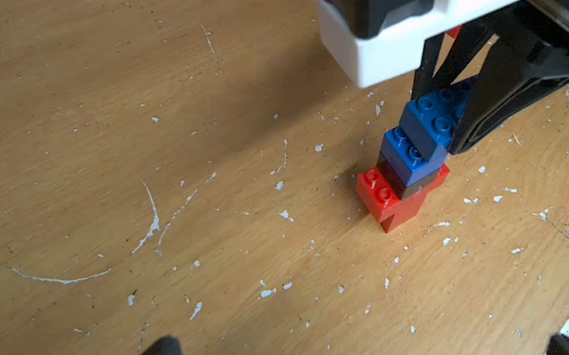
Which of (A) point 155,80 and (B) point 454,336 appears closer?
(B) point 454,336

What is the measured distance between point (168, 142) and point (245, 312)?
0.507ft

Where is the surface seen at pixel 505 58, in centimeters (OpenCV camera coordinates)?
(9.5, -4.8, 14.1)

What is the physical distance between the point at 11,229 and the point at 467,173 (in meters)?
0.367

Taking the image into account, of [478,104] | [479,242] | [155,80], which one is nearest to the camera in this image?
[478,104]

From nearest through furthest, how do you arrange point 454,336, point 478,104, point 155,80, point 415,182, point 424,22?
point 424,22
point 478,104
point 415,182
point 454,336
point 155,80

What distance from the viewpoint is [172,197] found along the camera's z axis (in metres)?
0.323

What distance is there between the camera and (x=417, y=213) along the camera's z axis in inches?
12.05

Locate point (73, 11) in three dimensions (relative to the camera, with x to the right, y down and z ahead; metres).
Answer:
(-0.218, -0.167, 0.427)

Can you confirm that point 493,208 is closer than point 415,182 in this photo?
No

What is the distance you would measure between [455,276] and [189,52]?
32.4 cm

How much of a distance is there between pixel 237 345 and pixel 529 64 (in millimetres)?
240

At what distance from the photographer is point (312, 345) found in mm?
268

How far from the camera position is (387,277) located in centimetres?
28.5

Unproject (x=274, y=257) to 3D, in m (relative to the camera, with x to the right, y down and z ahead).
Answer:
(-0.005, 0.057, 0.297)

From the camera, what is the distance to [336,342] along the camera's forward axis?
0.879 feet

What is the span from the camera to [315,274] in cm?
29.0

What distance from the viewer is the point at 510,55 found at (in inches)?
5.45

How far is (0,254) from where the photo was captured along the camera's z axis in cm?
31.1

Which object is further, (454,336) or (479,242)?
(479,242)

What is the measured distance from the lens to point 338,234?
0.992 ft

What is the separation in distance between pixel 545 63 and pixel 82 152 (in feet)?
1.135

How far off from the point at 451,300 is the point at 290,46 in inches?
11.06
